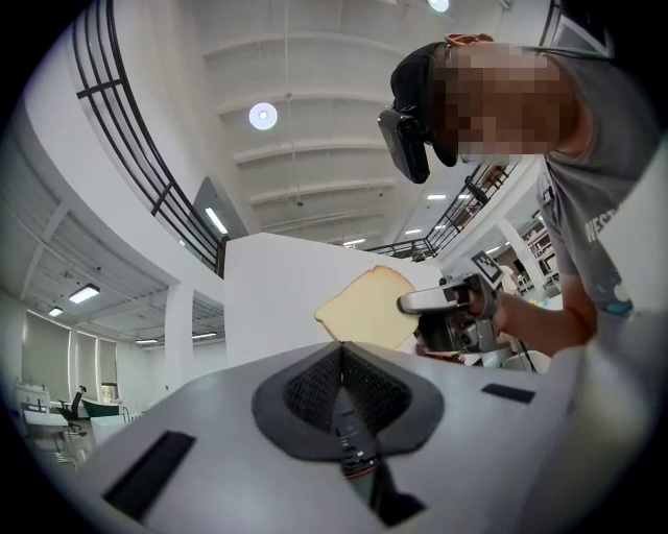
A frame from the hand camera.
Input: Based on this photo, what's the distance between the spot at pixel column 410, row 269 and the spot at pixel column 343, row 121? Measure in m.
Output: 4.53
Input: does the spot at pixel column 262, row 242 sit closer to the lens than the spot at pixel column 288, row 175 does
Output: Yes.
Input: Camera distance of the spot at pixel column 343, row 121? Measure in m.
Output: 3.63
Input: depth from camera for the spot at pixel column 472, row 239
Measure in m.
Output: 3.70
Input: Is the spot at pixel column 252, row 313 at a shallower depth than the spot at pixel column 410, row 269?
Output: Yes.
